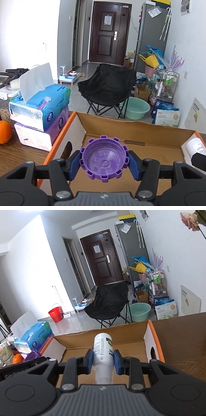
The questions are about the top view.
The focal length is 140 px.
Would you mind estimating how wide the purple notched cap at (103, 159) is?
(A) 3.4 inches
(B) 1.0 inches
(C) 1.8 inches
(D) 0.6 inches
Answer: (C) 1.8 inches
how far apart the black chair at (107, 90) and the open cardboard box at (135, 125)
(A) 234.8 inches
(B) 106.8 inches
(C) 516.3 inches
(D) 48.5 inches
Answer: (D) 48.5 inches
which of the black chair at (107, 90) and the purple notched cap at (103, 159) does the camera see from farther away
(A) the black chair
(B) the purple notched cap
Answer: (A) the black chair
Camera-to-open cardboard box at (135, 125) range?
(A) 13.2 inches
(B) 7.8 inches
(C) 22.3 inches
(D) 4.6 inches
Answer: (A) 13.2 inches
